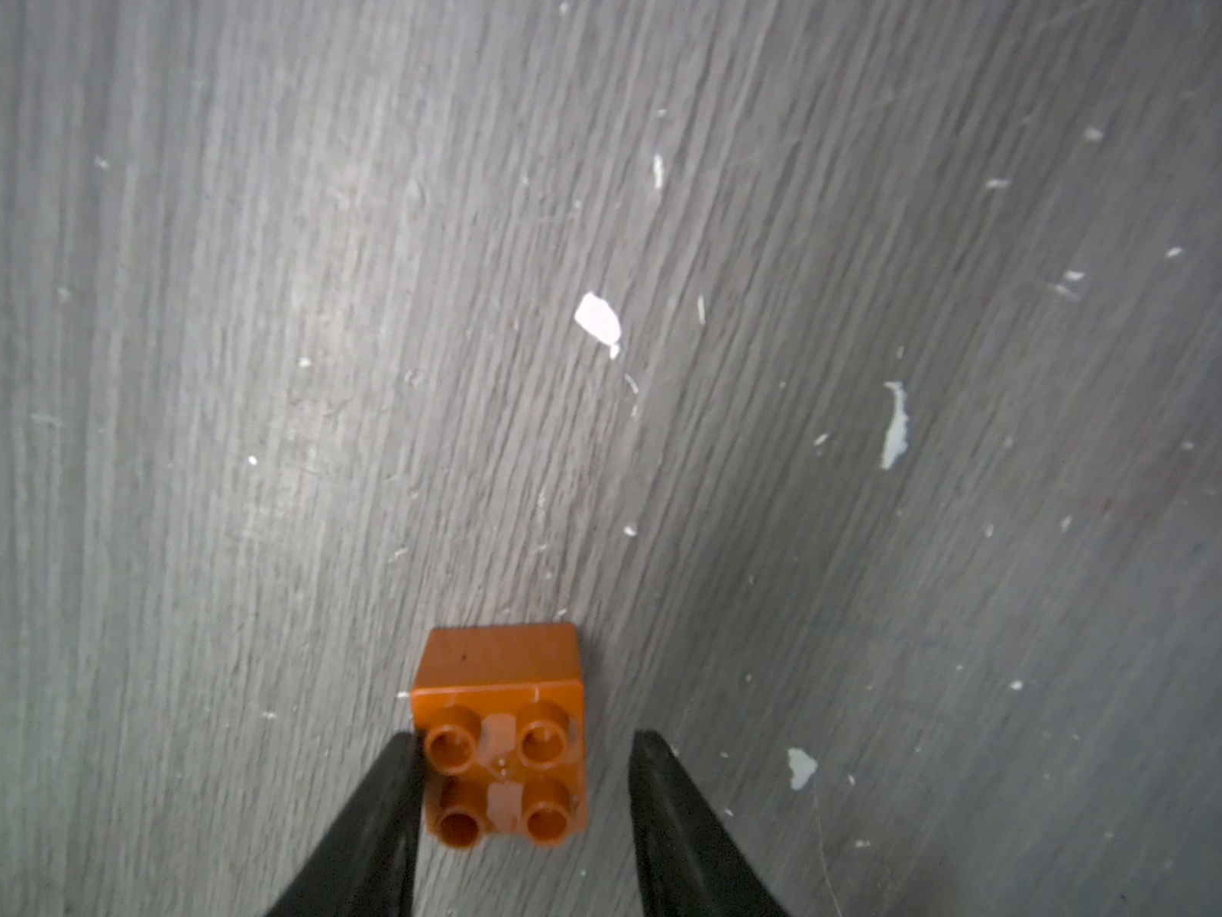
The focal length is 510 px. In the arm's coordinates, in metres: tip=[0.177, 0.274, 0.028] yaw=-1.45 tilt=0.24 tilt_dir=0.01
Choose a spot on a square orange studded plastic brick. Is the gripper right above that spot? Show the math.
Square orange studded plastic brick: at (497, 676)
Going straight down, the gripper lands at: (548, 754)
Offset right in the picture ≈ -0.009 m
Offset up in the picture ≈ 0.015 m
Picture right, in the arm's axes = (cos(yaw), sin(yaw)) = (cos(-1.45), sin(-1.45)) = (0.121, -0.993)
Picture up, in the arm's axes = (-sin(yaw), cos(yaw)) = (0.993, 0.121)
Move = offset right × picture right + offset up × picture up = -0.009 × (0.121, -0.993) + 0.015 × (0.993, 0.121) = (0.014, 0.011) m
Goal = tip + move = (0.177, 0.274) + (0.014, 0.011) = (0.191, 0.285) m
Distance to move = √(0.014² + 0.011²) = 0.018 m
Lined up (within 0.02 m)? 0.018 < 0.02, so yes
